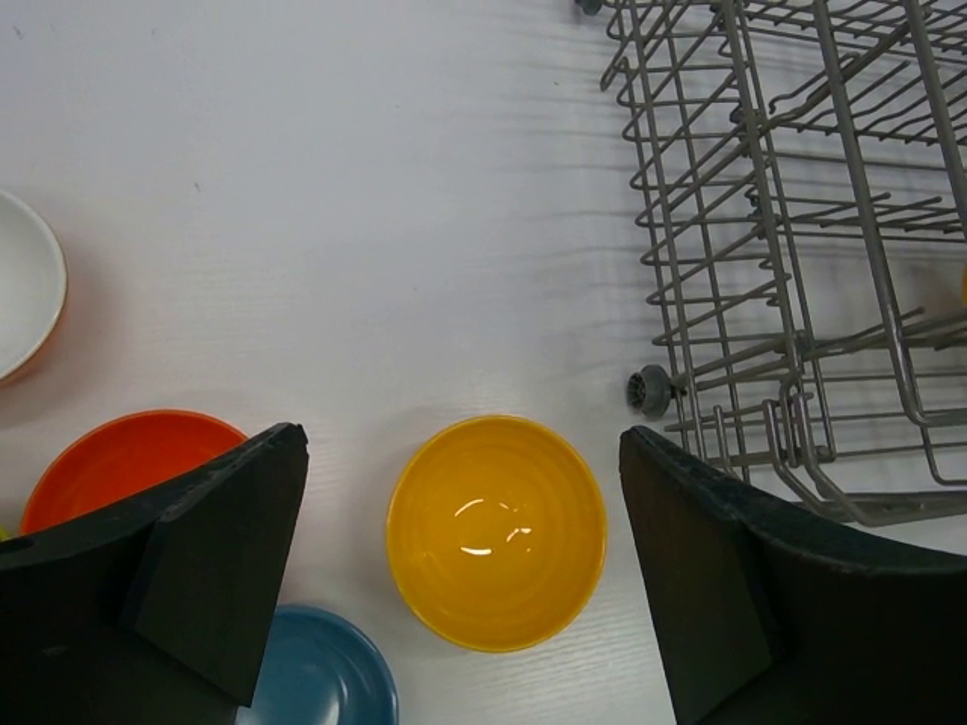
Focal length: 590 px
From the wrist camera, does the white bowl located at (32, 256) show up left or right of the gripper?
Answer:
left
How far past the fingertips, in the pointing direction, is the yellow bowl located at (494, 521)?
Answer:
approx. 6.9 cm
Would the gripper still be short of the white bowl located at (32, 256) after advancing 8 cm in the direction it points?
Answer:
yep
Side of the yellow bowl located at (494, 521) with respect to the end effector: left or right?
Answer:
right
I'm aiming for the blue bowl located at (324, 672): left or right from here?
Answer:
left
